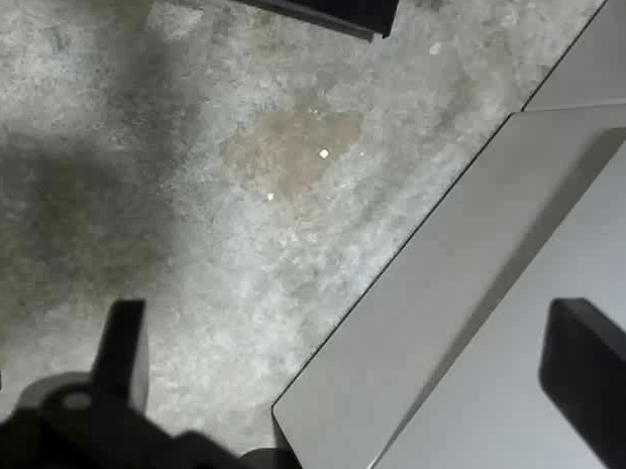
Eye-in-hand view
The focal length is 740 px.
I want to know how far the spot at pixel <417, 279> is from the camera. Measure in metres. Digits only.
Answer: 1.21
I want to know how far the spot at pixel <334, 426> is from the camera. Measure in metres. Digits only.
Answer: 1.11
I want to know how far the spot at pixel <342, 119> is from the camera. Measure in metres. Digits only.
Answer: 1.31
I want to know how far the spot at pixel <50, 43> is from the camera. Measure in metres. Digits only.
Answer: 1.17
